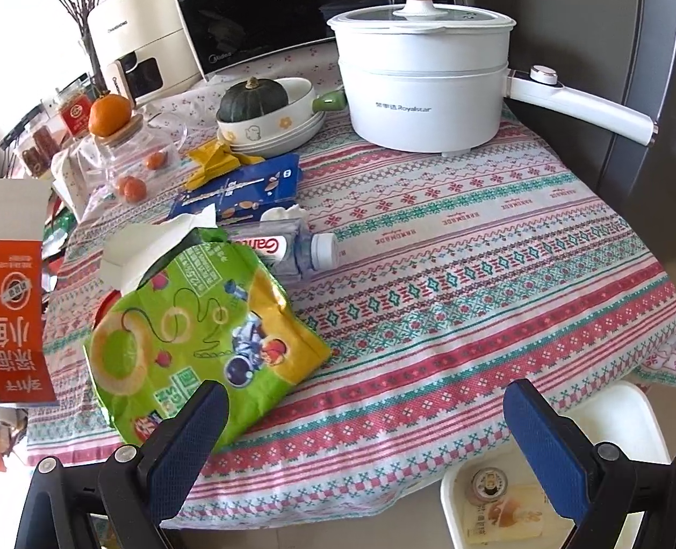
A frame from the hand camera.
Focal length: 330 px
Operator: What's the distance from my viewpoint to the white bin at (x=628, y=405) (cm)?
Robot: Looks like 20.8 cm.
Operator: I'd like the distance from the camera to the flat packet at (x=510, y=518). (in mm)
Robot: About 320 mm.
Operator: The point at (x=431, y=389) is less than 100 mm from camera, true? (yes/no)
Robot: no
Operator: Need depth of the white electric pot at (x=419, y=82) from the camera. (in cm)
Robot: 30.1 cm or so.
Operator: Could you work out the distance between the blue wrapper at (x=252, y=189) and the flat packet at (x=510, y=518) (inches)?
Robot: Roughly 21.7 in.
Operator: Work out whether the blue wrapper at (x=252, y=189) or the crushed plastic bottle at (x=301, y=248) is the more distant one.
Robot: The blue wrapper is farther.
